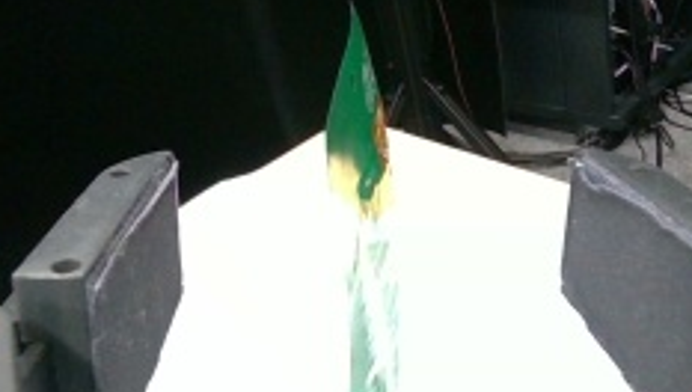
- The spot at pixel (343, 16) or the spot at pixel (120, 40): which one is nearer the camera?
Options: the spot at pixel (120, 40) | the spot at pixel (343, 16)
- the spot at pixel (120, 40)
- depth from camera for the spot at pixel (126, 66)
Options: 1.3 m | 2.5 m
- 1.3 m
- Measure the straight-line distance from the spot at pixel (90, 22) to the spot at pixel (343, 16).
Options: 0.3 m | 0.7 m
- 0.7 m
